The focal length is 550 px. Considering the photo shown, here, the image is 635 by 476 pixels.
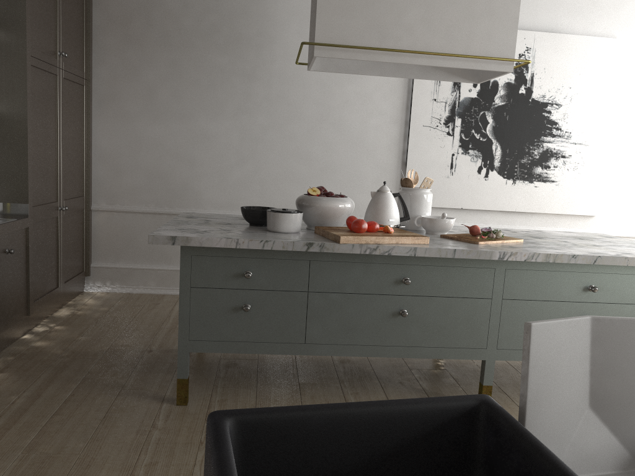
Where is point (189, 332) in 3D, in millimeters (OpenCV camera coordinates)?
(-519, 384, 2230)

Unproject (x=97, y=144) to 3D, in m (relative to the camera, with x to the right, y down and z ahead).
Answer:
(-1.55, -0.66, 3.87)

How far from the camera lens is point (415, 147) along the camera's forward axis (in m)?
4.04

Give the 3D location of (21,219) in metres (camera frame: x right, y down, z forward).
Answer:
(-1.51, -0.09, 2.81)

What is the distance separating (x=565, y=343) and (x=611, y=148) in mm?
3631

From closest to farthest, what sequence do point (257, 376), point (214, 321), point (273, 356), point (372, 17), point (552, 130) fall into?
1. point (214, 321)
2. point (372, 17)
3. point (257, 376)
4. point (273, 356)
5. point (552, 130)

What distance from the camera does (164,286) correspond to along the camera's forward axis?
13.2 ft

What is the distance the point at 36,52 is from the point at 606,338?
3.01 m

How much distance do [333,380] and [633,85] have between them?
131 inches

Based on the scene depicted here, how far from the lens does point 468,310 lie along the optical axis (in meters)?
2.32

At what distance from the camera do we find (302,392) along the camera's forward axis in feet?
8.11

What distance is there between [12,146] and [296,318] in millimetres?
1780

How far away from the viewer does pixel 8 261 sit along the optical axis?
2708 mm

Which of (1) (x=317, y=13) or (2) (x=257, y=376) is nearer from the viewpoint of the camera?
(1) (x=317, y=13)

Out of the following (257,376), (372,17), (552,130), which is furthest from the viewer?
(552,130)

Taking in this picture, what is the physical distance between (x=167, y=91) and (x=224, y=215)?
1.48 m

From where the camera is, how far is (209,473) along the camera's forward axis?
880 millimetres

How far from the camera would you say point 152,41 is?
381 cm

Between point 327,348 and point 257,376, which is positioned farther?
point 257,376

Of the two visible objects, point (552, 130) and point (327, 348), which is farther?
point (552, 130)

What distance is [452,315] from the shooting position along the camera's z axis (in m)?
2.32

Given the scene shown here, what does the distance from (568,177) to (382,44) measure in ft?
7.99

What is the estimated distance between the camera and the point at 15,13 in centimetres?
274
